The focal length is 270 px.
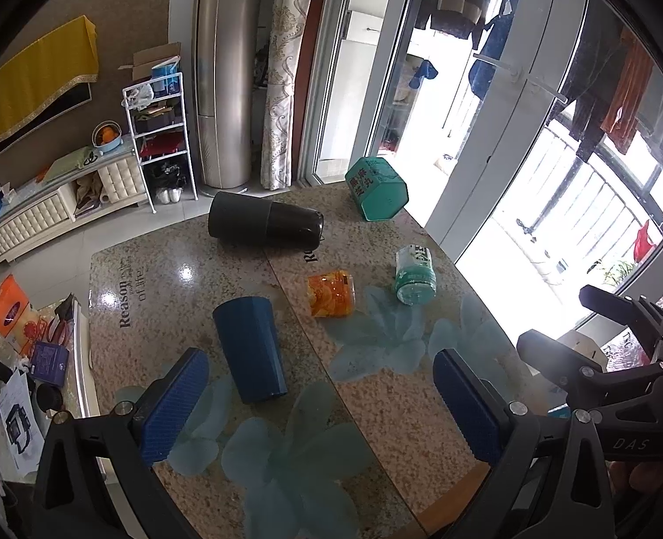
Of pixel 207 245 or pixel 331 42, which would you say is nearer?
pixel 207 245

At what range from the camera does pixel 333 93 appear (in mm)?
1412

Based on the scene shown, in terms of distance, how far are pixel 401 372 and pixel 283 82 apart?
1.446m

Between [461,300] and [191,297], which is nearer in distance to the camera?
[191,297]

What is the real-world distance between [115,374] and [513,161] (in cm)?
96.1

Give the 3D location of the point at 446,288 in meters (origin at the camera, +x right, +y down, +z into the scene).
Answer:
(0.211, 0.034, 0.463)

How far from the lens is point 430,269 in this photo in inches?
15.67

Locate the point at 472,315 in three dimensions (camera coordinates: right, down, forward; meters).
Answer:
(0.257, 0.082, 0.437)

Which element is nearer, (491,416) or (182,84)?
(491,416)

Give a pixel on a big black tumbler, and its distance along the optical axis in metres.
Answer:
(265,224), 0.392 metres

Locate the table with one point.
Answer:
(199, 263)

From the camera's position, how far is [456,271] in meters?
0.495

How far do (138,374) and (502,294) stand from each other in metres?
1.930

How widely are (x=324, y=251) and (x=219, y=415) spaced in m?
0.309

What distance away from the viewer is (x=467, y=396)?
8.0 centimetres

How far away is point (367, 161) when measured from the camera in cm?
49.1

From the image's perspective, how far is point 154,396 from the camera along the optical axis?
0.228 ft

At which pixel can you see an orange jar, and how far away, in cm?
[333, 294], 34.2 cm

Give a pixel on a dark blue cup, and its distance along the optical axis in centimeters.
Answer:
(251,346), 27.6 centimeters

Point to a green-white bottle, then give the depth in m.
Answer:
(414,272), 0.389 m

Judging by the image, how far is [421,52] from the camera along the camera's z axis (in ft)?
4.373

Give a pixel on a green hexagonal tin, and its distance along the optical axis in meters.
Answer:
(377, 193), 0.473 meters

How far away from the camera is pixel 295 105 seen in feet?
4.519
